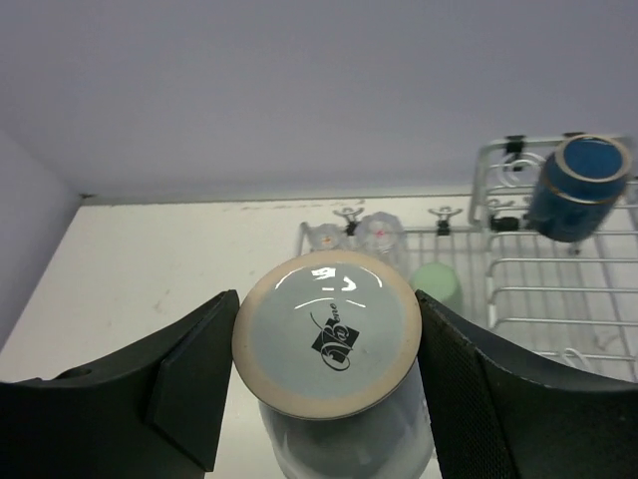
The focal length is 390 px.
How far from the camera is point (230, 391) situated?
1.961 ft

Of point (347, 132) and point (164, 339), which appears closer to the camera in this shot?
point (164, 339)

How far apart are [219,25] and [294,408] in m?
0.548

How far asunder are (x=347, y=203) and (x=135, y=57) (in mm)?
417

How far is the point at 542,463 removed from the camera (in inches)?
2.42

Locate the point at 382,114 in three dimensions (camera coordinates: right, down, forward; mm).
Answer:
(87, -207, 618)

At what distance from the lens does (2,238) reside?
2.495 feet

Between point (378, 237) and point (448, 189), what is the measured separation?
10.40 inches

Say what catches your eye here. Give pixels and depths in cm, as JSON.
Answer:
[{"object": "pale green tumbler", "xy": [437, 285], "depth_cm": 45.9}, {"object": "upturned whitish mug", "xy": [327, 334], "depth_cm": 13.6}, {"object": "dark navy mug", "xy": [576, 188], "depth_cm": 30.6}]

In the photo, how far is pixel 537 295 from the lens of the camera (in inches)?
22.77

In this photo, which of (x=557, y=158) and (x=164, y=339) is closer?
(x=164, y=339)

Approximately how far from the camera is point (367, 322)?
0.444 ft

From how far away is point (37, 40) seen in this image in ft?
1.905

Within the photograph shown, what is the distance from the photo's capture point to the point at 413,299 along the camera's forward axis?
0.135 metres

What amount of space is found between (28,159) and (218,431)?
0.942 m

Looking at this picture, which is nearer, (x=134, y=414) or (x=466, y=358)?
(x=134, y=414)

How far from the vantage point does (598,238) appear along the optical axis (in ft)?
1.974

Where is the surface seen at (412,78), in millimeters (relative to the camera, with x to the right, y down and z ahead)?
(122, -239, 557)
